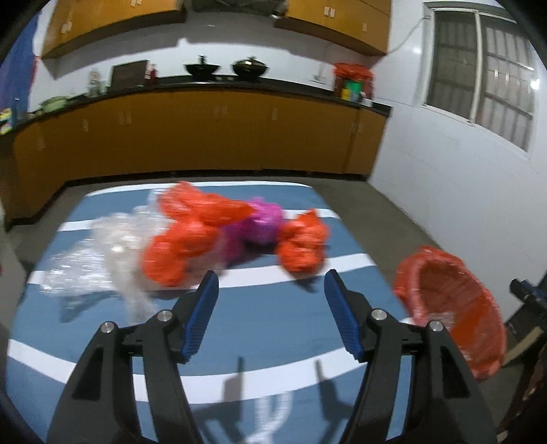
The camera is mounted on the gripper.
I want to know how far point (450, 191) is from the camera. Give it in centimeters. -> 113.3 cm
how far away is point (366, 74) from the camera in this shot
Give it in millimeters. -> 1641 mm
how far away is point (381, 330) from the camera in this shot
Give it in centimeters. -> 6.4 cm
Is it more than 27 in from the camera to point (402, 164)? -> yes
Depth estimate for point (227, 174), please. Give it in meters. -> 1.674 m
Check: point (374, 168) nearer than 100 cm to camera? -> no
